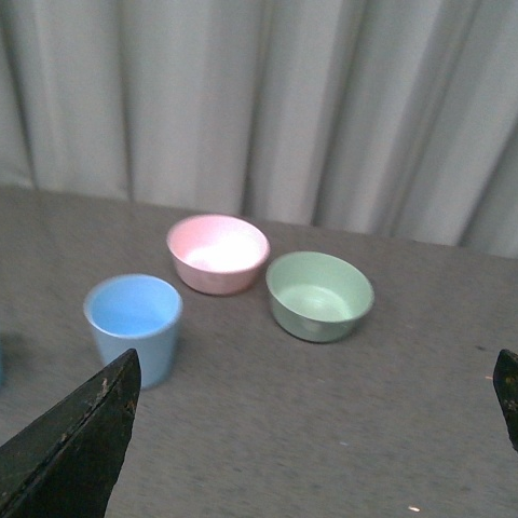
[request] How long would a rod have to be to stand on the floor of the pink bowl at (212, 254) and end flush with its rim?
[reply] Approximately 4.5 centimeters
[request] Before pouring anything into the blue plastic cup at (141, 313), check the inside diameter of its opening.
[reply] Approximately 7.0 centimeters
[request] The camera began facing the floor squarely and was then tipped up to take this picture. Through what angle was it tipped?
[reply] Approximately 55°
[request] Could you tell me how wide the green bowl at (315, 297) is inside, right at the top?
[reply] Approximately 11.4 centimeters
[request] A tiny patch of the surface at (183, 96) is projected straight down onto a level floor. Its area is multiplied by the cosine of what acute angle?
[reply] Approximately 88°
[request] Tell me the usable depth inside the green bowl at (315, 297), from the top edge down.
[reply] Approximately 4.4 centimeters
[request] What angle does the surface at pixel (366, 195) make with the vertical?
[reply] Approximately 2°
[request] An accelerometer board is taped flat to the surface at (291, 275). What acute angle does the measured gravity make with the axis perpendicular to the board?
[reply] Approximately 69°
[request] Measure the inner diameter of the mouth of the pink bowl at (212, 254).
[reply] Approximately 11.7 centimeters
